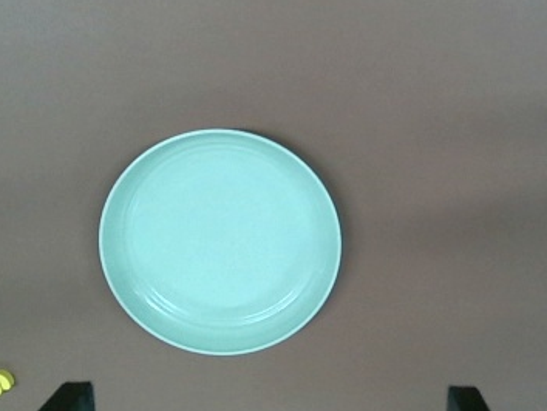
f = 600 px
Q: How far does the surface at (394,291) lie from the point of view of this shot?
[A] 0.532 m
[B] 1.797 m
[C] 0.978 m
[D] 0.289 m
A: A
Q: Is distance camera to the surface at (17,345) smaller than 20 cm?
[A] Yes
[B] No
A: B
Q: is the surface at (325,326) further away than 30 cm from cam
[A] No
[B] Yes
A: B
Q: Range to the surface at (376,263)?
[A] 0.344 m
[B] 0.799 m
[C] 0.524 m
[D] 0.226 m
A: C
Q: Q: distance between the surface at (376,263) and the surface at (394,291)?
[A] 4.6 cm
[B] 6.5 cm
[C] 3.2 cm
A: C
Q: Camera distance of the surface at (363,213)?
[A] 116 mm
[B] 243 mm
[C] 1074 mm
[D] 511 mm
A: D
